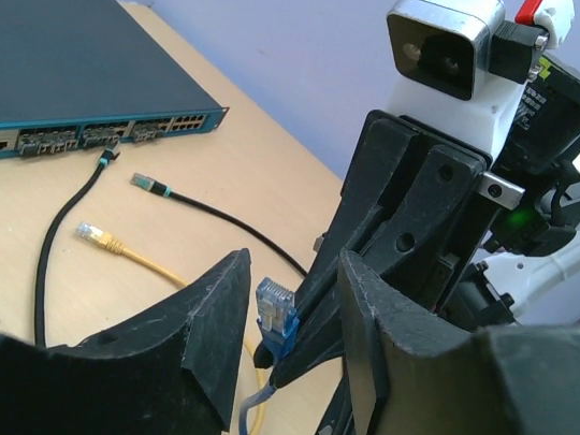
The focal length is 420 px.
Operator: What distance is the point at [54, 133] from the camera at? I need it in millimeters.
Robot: 427 millimeters.
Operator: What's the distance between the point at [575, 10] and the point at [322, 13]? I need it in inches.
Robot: 15.5 inches.
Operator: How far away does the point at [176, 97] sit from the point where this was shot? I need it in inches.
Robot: 22.7 inches.
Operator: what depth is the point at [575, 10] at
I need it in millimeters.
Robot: 578 millimeters.
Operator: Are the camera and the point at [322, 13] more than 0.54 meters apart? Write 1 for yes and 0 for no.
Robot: 1
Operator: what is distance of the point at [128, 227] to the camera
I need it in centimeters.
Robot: 43.3 centimeters.
